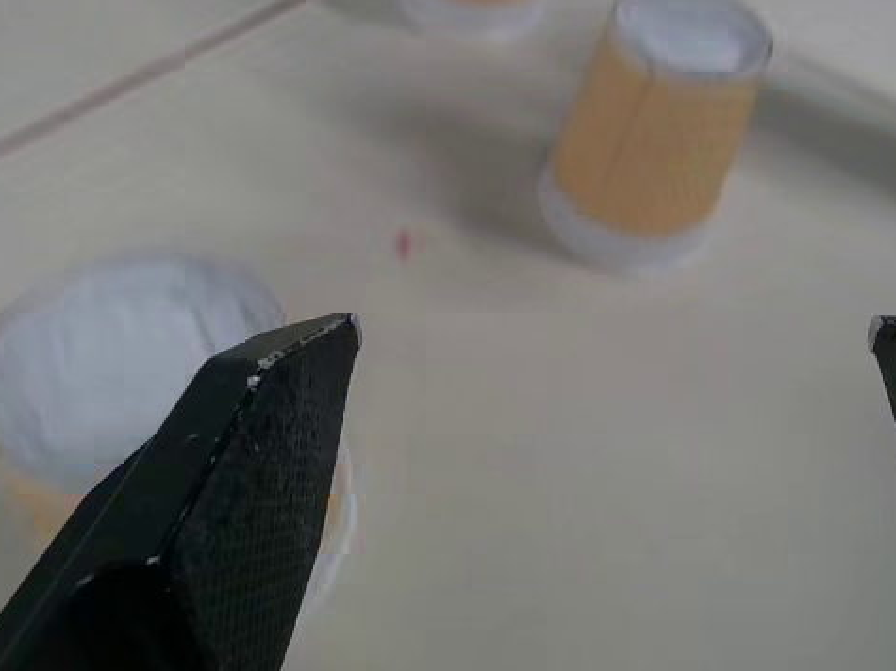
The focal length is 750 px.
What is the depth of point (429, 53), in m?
0.347
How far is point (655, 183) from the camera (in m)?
0.257
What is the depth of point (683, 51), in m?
0.235
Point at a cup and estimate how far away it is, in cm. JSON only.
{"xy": [632, 180], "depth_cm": 25.6}
